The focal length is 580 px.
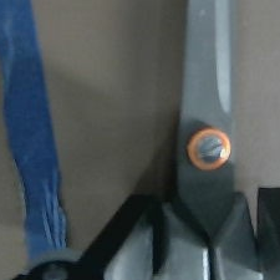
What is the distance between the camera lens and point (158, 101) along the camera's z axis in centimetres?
14.2

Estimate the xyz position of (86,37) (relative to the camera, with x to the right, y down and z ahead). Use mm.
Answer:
(-12, -24, 134)

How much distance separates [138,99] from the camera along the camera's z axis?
5.56 inches

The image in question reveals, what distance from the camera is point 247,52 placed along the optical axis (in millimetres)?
142

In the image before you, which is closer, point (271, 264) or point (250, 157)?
point (271, 264)

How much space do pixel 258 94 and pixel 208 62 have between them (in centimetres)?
1.8

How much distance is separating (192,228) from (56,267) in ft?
0.15

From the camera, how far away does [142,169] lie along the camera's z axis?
5.80 inches

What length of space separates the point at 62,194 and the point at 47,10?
0.04 meters

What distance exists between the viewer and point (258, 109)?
0.15 metres

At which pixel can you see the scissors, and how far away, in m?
(207,31), 0.134 m

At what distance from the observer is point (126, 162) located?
0.478 ft

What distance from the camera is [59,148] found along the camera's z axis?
142mm

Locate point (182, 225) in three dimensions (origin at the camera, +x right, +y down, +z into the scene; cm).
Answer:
(1.0, 2.1, 14.4)

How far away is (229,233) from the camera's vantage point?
0.464 feet

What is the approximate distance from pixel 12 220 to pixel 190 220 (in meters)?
0.04
